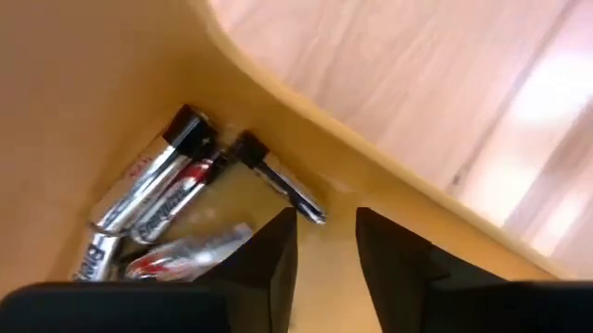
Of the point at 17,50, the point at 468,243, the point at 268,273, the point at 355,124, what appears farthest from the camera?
the point at 468,243

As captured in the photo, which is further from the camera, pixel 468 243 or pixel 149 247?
pixel 468 243

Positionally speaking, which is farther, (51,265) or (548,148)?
(548,148)

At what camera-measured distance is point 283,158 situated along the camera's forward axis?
4.74 inches

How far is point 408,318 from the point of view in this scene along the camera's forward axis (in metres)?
0.069

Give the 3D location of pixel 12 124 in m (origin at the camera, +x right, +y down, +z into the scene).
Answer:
(-0.093, -0.015, 0.096)

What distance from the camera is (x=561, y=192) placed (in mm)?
175

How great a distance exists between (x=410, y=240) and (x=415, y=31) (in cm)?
9.3

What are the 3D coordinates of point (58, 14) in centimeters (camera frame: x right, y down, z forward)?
(-7.5, -4.9, 9.3)

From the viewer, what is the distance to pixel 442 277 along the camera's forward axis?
0.198 ft

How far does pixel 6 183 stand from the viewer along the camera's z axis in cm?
10.0

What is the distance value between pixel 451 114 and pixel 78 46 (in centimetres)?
15.1

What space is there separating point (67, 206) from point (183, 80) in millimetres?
62

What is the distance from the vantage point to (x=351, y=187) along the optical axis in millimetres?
132

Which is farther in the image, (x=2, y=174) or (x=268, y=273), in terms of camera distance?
(x=2, y=174)

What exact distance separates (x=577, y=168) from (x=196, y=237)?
0.212m

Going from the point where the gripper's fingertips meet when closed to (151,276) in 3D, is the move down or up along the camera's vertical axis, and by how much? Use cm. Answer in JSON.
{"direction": "down", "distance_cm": 2.1}

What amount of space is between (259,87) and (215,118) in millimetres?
20

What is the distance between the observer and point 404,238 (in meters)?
0.080

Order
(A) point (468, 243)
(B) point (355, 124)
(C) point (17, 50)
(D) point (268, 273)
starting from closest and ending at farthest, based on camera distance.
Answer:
(D) point (268, 273)
(C) point (17, 50)
(B) point (355, 124)
(A) point (468, 243)

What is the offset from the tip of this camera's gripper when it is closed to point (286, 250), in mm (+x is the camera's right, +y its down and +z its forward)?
(-13, 3, -29)

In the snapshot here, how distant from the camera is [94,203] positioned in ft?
0.354

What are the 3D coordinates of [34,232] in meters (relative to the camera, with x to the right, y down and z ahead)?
(-0.094, 0.023, 0.106)

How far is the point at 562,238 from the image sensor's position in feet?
0.607

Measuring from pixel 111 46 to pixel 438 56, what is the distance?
12.9 cm

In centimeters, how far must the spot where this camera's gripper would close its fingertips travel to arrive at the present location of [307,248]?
3.1

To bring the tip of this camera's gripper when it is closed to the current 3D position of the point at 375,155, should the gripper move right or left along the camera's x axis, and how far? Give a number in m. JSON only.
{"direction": "right", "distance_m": 0.024}
